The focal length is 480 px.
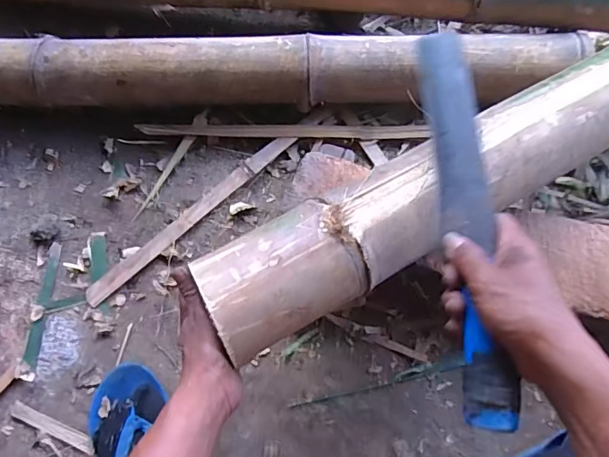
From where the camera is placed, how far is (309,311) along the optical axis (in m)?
0.453

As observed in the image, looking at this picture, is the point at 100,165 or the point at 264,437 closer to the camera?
the point at 264,437

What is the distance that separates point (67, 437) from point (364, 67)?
63.6cm

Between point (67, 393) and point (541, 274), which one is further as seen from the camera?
point (67, 393)

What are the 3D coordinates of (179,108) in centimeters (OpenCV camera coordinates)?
(-19.6, -18.9, 72.5)

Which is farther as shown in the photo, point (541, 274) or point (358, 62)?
point (358, 62)

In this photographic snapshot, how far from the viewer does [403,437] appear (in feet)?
2.000

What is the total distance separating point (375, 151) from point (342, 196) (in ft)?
0.932

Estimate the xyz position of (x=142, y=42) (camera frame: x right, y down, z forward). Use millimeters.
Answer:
(-241, -277, 674)

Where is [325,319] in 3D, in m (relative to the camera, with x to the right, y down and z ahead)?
(0.025, 0.120, 0.666)

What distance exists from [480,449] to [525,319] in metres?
0.331

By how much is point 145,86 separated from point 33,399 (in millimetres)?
454

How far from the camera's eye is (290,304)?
0.438 metres

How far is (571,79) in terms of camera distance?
0.571m

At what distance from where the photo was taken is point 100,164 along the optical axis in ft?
2.413

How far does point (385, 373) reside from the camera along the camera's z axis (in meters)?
0.632

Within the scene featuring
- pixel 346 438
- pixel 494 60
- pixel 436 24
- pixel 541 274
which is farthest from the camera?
pixel 436 24

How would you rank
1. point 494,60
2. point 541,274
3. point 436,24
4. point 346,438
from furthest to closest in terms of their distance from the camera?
point 436,24 → point 494,60 → point 346,438 → point 541,274

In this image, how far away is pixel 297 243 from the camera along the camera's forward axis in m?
0.446

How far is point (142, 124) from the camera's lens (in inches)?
29.11

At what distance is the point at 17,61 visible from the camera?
67.0 cm

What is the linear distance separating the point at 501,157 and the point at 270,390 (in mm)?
398

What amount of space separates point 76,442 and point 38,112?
1.630 feet
